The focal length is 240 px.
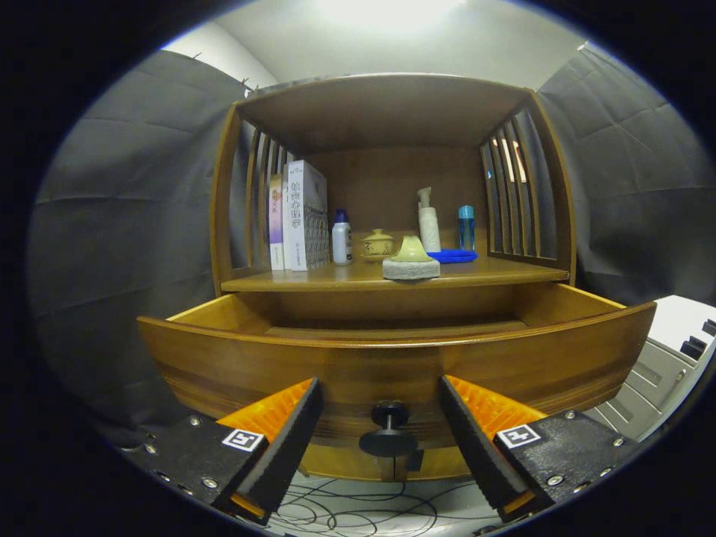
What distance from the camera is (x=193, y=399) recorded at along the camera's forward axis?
0.563ft

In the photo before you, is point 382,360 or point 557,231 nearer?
point 382,360

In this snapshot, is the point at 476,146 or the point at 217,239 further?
the point at 476,146

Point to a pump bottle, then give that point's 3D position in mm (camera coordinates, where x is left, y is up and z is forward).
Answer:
[428, 222], at (-163, 124, 546)

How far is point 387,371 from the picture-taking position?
0.138 m

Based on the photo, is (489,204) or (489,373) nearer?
(489,373)

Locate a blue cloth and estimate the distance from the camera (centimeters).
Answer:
(453, 256), 47.4 centimeters

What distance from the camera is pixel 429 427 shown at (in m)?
0.137

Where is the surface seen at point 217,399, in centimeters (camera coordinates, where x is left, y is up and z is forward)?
(13.3, -13.3, 16.4)

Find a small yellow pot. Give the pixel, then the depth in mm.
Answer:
(377, 245), 530 mm

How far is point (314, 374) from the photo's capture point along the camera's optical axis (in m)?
0.145

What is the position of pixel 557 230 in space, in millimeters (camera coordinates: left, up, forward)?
(-306, 72, 282)

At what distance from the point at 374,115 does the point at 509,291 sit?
0.517 m

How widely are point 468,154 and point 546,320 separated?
55.8 centimetres

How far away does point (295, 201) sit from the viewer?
1.474 ft

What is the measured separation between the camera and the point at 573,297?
0.227 m

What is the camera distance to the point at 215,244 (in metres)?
0.331

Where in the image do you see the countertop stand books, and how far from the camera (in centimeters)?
[297,216], 45.3 centimeters

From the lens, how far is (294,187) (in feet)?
1.462

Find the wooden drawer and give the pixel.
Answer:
[394, 358]

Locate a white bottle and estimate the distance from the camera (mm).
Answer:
(341, 239), 525 mm

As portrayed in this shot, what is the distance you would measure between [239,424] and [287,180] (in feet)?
1.592

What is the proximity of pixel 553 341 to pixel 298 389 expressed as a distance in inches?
6.78
